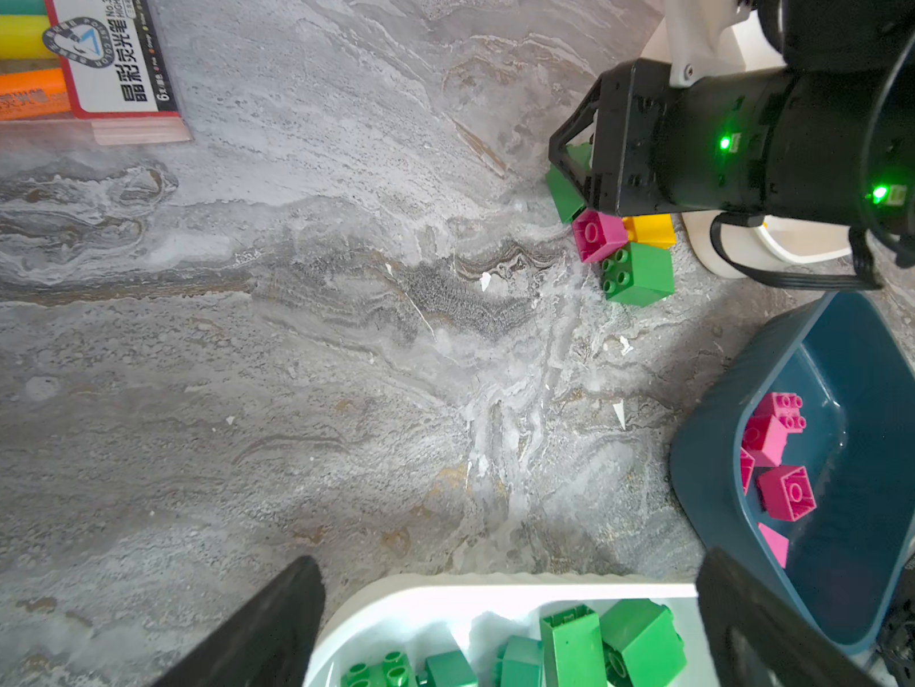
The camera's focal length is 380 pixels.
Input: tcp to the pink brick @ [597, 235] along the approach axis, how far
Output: It's 22.2 centimetres.
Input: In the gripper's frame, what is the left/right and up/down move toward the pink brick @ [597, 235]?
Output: The offset is 6.8 centimetres right and 3.5 centimetres up.
